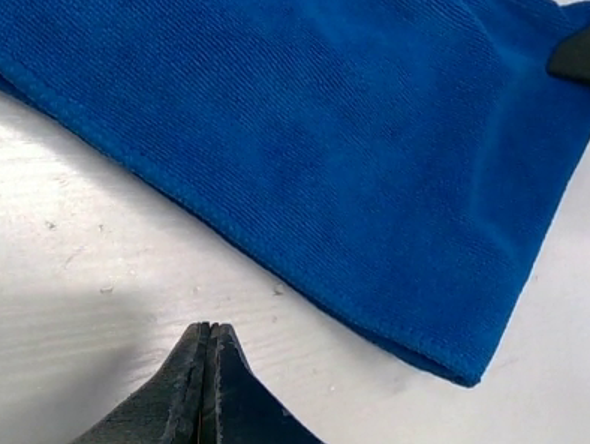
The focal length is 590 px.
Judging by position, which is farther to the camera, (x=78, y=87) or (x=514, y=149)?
(x=514, y=149)

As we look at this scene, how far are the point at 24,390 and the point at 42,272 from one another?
0.031 m

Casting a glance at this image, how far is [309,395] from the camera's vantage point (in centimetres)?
19.7

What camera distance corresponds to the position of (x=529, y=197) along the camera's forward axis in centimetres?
22.5

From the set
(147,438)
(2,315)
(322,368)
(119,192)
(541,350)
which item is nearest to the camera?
(147,438)

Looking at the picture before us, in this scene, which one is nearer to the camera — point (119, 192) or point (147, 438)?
point (147, 438)

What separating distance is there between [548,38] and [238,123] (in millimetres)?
130

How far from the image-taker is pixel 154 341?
0.551ft

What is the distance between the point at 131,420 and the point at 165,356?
0.286 ft

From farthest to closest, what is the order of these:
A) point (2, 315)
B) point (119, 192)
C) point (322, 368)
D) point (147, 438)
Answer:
point (322, 368)
point (119, 192)
point (2, 315)
point (147, 438)

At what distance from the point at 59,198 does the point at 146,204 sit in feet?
0.082

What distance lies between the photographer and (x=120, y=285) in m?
0.163

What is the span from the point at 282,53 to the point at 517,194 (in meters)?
0.104

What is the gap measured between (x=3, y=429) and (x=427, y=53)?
18.0 centimetres

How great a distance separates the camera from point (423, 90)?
21.1cm

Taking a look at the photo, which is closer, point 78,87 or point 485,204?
point 78,87

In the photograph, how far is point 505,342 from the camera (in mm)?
254

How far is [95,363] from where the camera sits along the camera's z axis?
0.516 feet

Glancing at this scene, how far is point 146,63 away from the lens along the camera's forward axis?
0.160 meters

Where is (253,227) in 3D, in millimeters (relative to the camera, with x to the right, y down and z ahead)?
(-13, 2, 182)

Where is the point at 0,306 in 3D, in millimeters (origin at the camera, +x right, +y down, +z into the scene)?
(-77, 22, 145)

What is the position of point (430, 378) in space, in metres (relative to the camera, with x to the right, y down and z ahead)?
(0.052, 0.061, 0.229)

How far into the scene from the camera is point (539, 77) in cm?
22.7
